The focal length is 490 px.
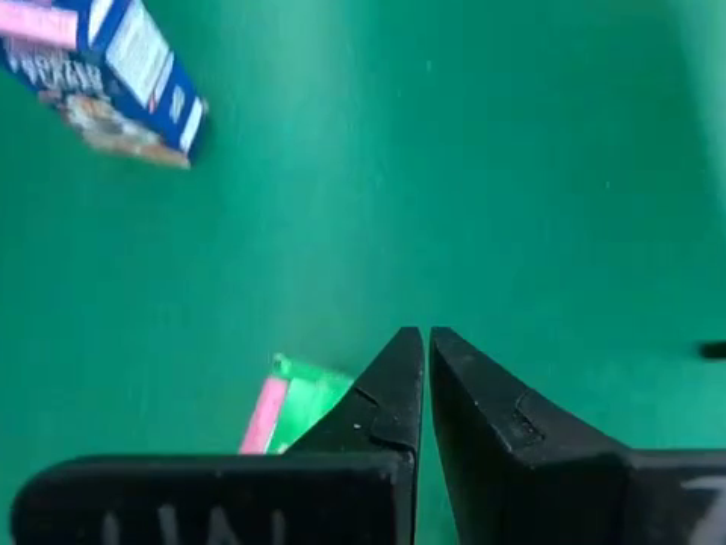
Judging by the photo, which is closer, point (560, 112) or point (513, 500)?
point (513, 500)

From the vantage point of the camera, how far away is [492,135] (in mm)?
337

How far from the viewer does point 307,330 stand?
314 mm

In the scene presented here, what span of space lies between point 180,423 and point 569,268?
0.264 m

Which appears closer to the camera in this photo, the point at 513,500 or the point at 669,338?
the point at 513,500

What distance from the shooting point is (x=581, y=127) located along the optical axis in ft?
1.097

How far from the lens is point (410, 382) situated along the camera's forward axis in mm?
78

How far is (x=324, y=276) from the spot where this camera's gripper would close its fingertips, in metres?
0.217

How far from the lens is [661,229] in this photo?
317mm

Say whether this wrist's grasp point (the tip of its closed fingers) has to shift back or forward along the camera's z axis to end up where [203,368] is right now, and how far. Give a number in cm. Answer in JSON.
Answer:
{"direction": "forward", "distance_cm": 20.4}

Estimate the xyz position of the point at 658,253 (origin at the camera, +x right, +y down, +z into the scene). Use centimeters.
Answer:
(19.6, -1.3, 31.4)

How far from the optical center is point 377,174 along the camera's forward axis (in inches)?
13.15

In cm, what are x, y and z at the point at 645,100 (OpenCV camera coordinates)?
(20.1, -12.2, 33.7)

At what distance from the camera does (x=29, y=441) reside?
30.8cm

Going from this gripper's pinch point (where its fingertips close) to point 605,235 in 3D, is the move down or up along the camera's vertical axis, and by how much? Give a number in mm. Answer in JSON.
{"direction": "up", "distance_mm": 42}

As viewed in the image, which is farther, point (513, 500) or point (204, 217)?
point (204, 217)

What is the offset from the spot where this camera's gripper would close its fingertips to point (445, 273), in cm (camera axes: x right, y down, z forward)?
(3.8, -1.7, 20.9)

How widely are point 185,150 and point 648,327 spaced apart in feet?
1.045

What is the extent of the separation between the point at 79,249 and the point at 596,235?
1.127ft

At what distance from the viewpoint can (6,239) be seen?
1.107 feet

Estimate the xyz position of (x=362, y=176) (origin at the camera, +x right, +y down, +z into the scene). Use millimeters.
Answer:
(0, -65, 334)

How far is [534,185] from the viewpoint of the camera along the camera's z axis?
1.074 ft

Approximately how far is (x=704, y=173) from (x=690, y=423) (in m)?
0.168

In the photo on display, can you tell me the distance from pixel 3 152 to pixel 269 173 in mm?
189

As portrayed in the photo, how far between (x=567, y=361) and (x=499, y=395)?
258 mm
